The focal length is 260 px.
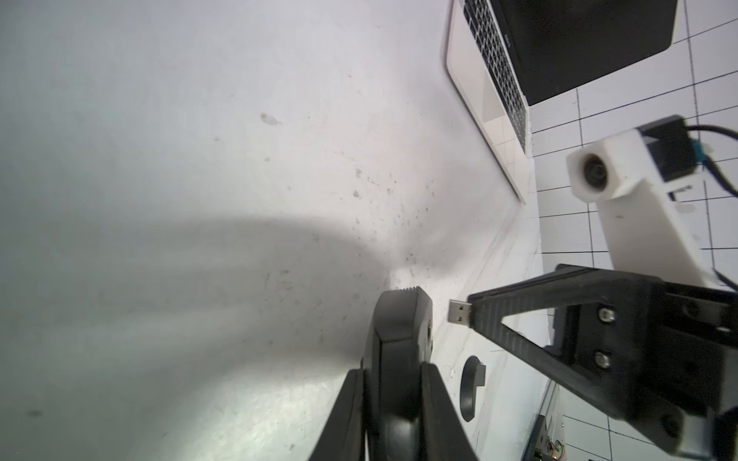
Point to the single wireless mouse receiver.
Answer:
(460,313)

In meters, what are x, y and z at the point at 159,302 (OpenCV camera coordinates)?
(-0.072, 0.022, 0.086)

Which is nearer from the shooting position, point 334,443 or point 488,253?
point 334,443

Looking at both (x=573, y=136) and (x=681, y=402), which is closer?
(x=681, y=402)

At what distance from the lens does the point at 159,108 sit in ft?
0.289

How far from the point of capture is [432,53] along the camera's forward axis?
0.809ft

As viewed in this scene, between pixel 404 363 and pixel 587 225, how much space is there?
67.1cm

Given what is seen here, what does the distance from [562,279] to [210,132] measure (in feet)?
0.567

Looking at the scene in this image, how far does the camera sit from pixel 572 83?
468 mm

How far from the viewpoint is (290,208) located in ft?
0.406

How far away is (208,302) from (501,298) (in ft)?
0.460

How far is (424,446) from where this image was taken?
2.75 inches

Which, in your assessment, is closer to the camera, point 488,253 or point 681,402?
point 681,402

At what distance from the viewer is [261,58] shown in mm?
117

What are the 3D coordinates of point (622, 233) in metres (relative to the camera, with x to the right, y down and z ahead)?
(0.115, 0.001, 0.121)

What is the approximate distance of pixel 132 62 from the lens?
0.083m

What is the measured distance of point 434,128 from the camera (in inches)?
9.48
